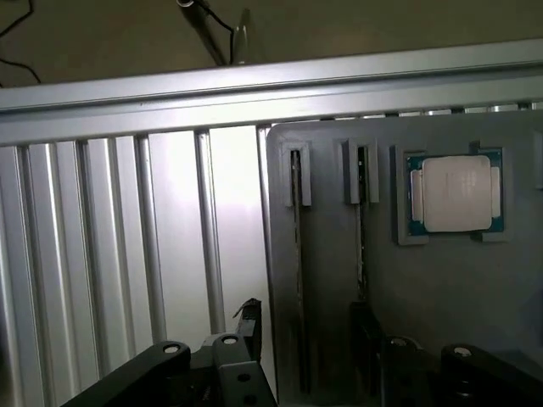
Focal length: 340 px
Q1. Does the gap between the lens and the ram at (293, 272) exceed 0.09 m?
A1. Yes.

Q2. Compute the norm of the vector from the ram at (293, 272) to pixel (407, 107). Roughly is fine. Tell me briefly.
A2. Just about 0.12 m.

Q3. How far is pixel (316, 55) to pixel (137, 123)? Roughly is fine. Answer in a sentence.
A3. They're about 0.94 m apart.

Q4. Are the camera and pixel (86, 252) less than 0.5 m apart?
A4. Yes.

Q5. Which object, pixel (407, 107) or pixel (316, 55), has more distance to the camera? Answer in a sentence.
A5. Pixel (316, 55) is the more distant one.

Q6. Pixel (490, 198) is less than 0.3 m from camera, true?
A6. Yes.

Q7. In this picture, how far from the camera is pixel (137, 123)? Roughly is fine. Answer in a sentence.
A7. The depth is 0.21 m.

